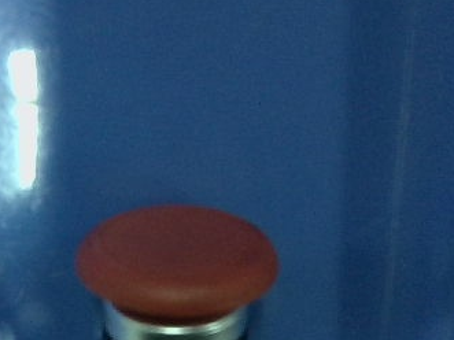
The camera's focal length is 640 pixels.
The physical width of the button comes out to 4.3 cm.
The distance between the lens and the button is 13.3 cm.
